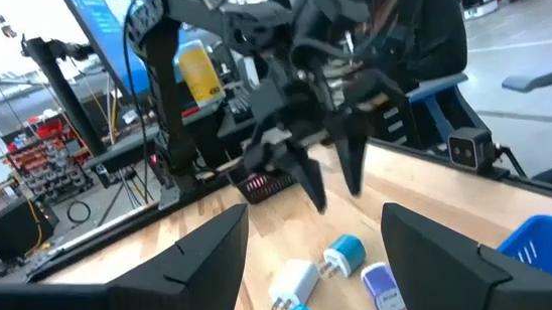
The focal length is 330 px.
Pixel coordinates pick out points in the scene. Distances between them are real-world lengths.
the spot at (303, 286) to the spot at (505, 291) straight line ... 29 cm
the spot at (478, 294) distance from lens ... 6 cm
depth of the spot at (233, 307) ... 9 cm
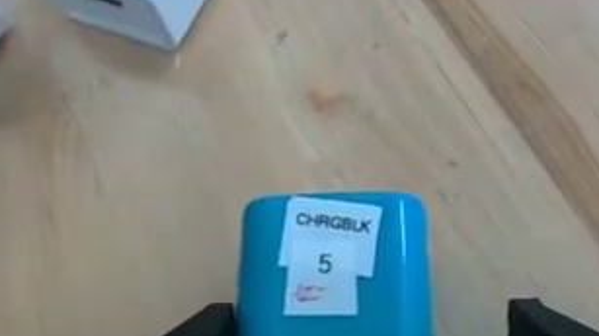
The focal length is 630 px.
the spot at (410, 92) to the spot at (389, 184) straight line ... 2 cm
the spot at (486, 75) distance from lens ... 15 cm
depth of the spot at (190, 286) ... 14 cm
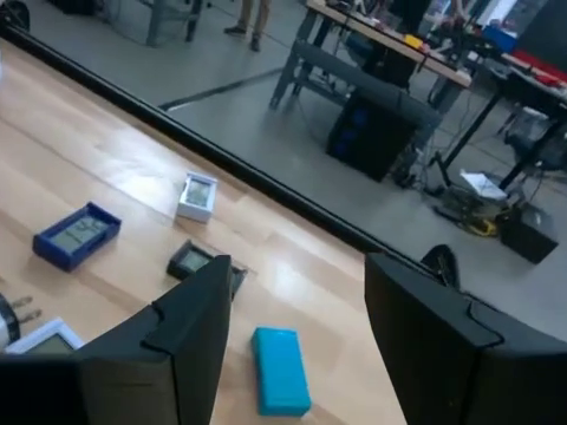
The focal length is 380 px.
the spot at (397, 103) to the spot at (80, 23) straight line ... 243 cm
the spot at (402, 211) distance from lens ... 256 cm
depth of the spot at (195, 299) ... 8 cm
